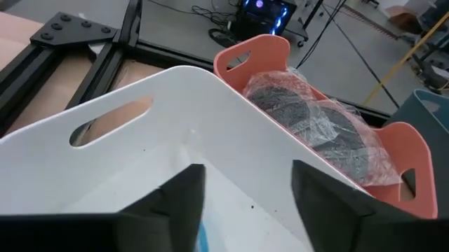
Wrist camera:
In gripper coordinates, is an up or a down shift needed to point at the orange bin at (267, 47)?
up
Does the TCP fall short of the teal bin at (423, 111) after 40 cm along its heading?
No.
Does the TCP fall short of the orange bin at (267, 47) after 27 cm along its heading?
No.
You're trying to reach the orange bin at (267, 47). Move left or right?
right
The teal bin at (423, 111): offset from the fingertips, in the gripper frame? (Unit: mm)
239 right, 22 down and 180 forward
